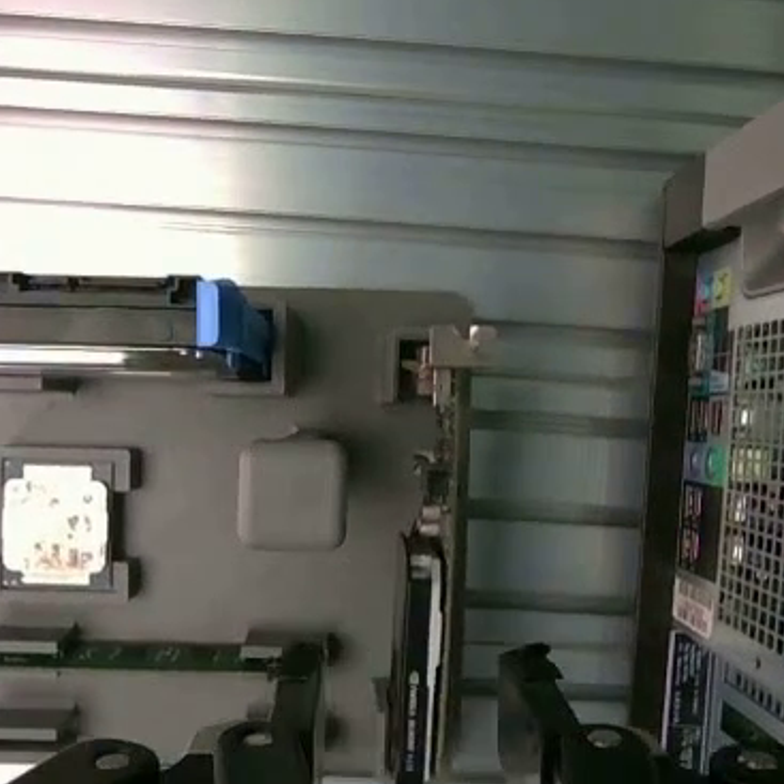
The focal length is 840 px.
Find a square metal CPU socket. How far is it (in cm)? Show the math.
Position in the image: (60, 490)
Edges: (64, 447), (64, 594)
Size in the image = 594 - 447 = 147 px
Actual size ~ 6.2 cm
Depth = focal length * actual size / size in the image = 840 * 6.2 / 147 = 35.4 cm
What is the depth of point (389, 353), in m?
0.327
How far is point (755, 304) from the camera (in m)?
0.305
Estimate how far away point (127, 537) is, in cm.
36.4
